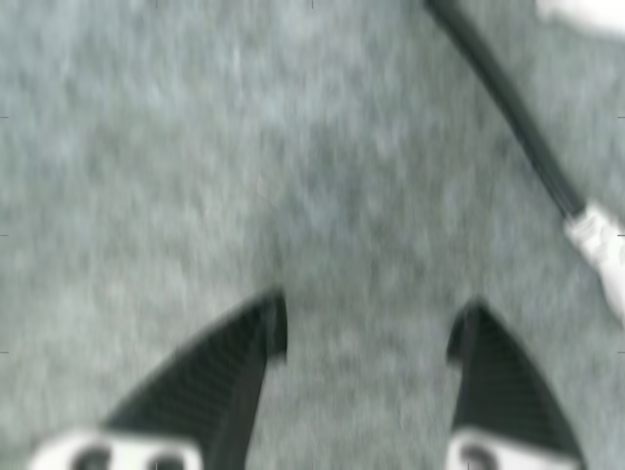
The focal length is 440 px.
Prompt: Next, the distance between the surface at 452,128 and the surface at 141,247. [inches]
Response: ~3.6in

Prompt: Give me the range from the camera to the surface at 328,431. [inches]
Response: 5.2in, roughly.

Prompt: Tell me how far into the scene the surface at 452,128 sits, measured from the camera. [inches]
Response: 4.7in or so.

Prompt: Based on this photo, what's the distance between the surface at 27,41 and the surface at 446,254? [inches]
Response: ~5.0in

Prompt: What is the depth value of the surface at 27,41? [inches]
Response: Its depth is about 4.6in.

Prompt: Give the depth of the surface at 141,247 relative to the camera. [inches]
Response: It's 4.9in away.

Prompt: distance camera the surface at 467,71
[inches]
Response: It's roughly 4.6in from the lens.

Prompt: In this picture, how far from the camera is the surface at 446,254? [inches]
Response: Depth: 4.9in.

